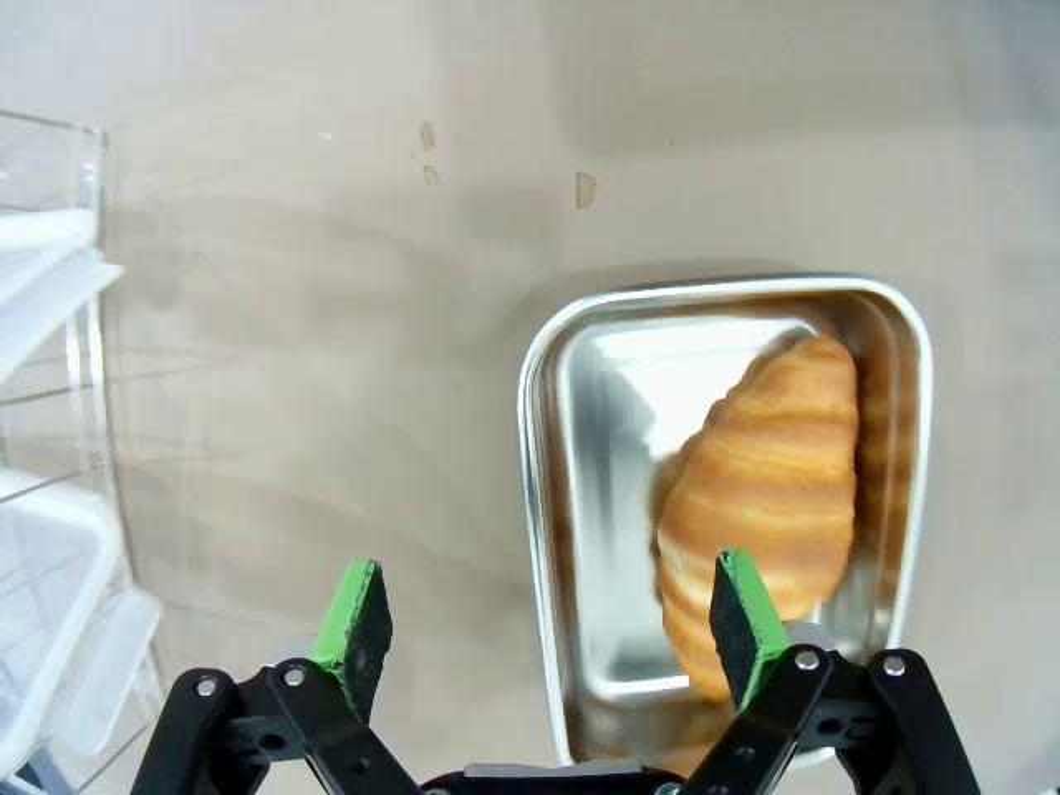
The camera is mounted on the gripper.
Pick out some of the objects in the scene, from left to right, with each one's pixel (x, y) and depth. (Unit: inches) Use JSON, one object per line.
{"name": "silver metal tray", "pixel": [613, 385], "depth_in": 8.4}
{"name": "croissant", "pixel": [769, 474], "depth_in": 7.2}

